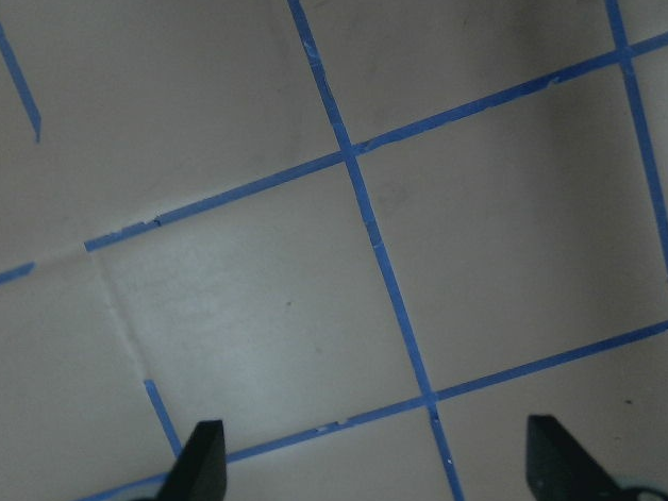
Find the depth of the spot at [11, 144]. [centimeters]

42.6cm

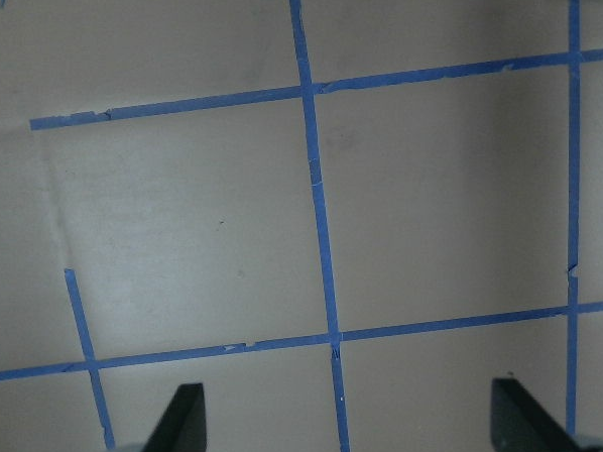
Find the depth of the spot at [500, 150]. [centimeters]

42.6cm

